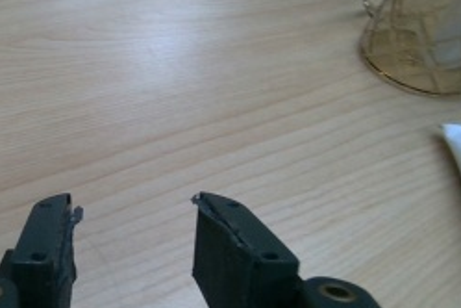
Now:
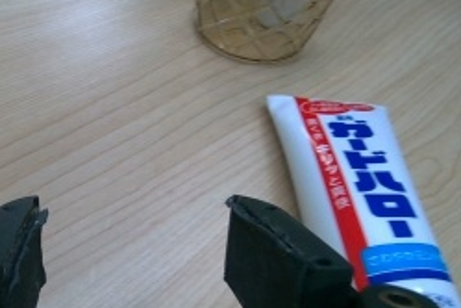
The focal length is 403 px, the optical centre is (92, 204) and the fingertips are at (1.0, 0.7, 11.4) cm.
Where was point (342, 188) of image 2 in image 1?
out of view
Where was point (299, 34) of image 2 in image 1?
out of view
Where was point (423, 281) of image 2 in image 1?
out of view
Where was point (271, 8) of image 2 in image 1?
[460, 41]
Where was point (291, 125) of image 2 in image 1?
out of view
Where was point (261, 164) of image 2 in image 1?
[437, 186]
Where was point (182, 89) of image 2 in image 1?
[350, 108]
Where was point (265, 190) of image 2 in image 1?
[441, 211]
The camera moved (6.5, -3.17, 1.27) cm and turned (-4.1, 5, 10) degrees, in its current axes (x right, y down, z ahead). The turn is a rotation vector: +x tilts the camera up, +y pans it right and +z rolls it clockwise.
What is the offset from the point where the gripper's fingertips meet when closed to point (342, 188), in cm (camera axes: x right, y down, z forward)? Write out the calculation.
In image 1: out of view, so can't triangulate
Depth ≈ 15.8 cm
Right of the camera = (x − centre x) × depth / focal length = (342 − 92) × 15.8 / 403 = 9.8 cm
Down from the camera = (y − centre y) × depth / focal length = (188 − 204) × 15.8 / 403 = -0.6 cm
Offset = (right, down, depth) − fingertips = (9.8, -0.6, 15.8) − (1.0, 0.7, 11.4) = (8.8, -1.3, 4.4) cm
Would the fingertips close on that exact spot? no
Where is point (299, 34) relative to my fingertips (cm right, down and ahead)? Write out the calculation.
In image 1: out of view, so can't triangulate
Depth ≈ 22.0 cm
Right of the camera ≈ 11.4 cm
Down from the camera ≈ -9.4 cm
Offset = (right, down, depth) − fingertips = (11.4, -9.4, 22.0) − (1.0, 0.7, 11.4) = (10.4, -10.1, 10.6) cm
Would the fingertips close on that exact spot? no
